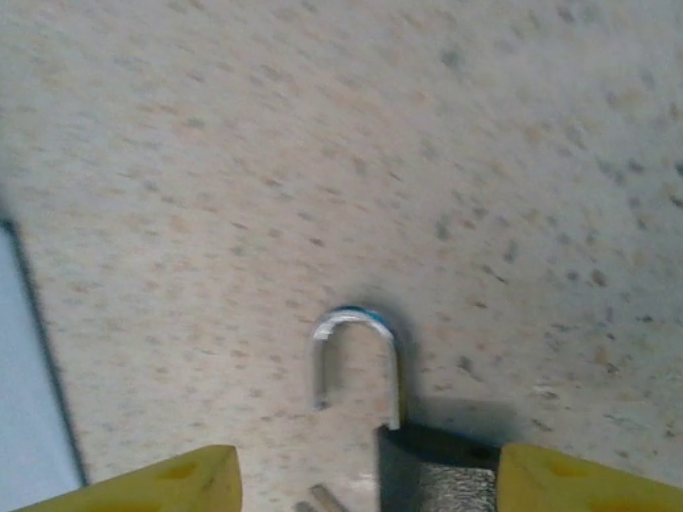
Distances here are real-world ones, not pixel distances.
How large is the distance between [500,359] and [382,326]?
2.9cm

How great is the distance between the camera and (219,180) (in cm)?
15.1

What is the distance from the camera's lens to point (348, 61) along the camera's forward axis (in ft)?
0.408

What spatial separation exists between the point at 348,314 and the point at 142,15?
109 mm

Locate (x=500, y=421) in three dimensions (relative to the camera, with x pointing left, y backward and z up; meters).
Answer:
(-0.036, -0.116, -0.038)

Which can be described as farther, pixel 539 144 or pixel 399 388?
pixel 399 388

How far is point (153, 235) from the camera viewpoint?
170 millimetres

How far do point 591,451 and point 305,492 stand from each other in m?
0.083

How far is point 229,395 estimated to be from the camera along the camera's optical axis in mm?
162

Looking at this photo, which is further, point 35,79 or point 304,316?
point 35,79

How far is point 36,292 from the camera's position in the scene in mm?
214

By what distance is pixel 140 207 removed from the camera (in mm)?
171

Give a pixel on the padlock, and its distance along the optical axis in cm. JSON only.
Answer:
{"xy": [444, 499], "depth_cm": 11.5}

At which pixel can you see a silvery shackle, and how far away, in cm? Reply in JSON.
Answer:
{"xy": [395, 375], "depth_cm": 12.6}

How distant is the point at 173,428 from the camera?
7.03 inches

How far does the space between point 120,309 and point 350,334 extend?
9.5 centimetres

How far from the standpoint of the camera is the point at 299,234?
0.139 m

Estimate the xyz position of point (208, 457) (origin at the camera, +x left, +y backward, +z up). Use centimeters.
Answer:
(2.2, -8.4, -3.3)
